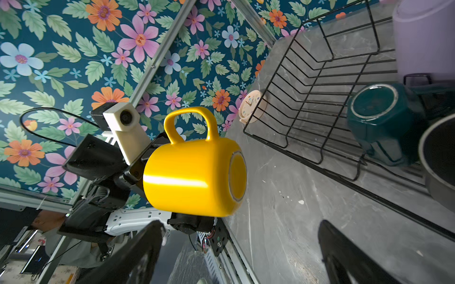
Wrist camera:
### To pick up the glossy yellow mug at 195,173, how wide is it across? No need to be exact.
0.11 meters.

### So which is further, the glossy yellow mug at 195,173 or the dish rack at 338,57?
The dish rack.

